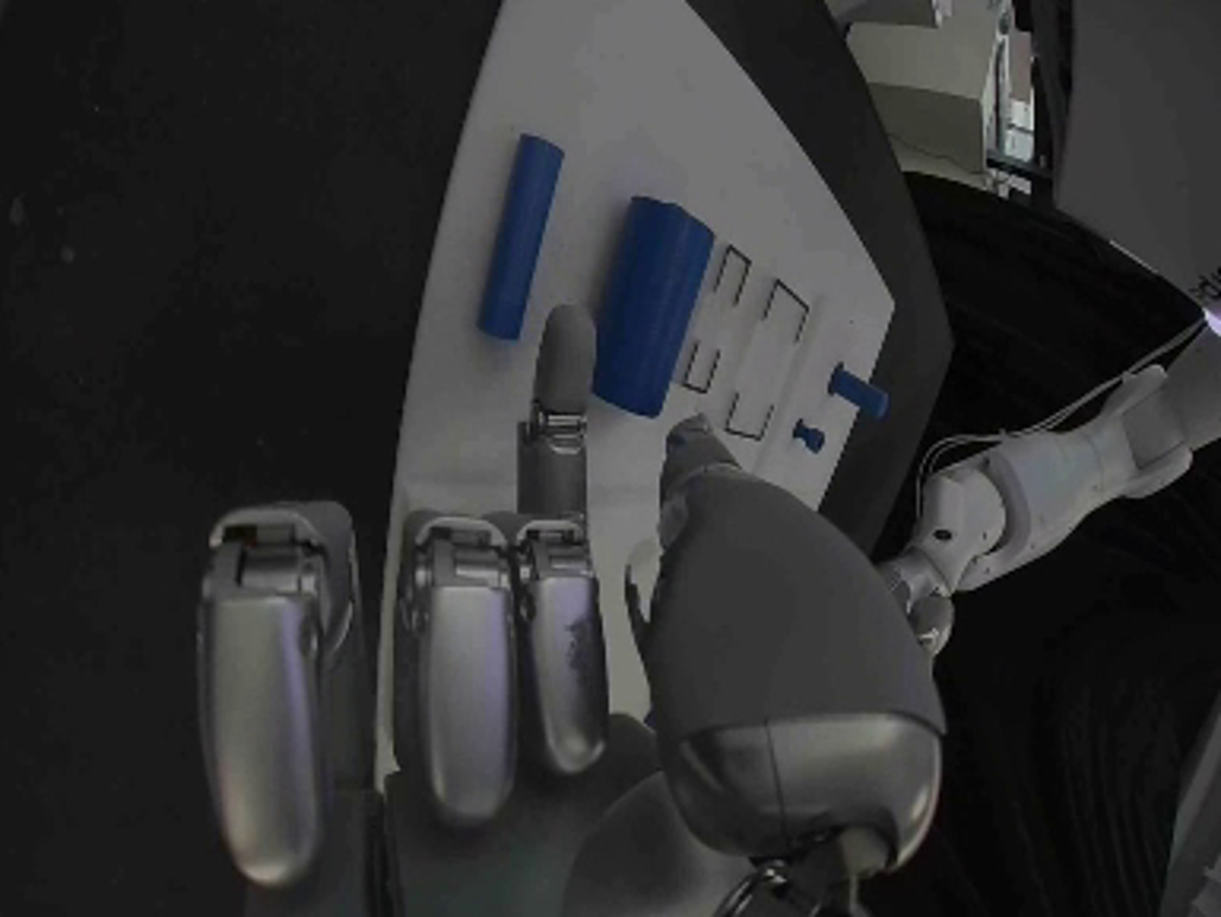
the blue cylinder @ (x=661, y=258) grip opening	29 mm
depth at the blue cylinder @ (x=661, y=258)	134 mm
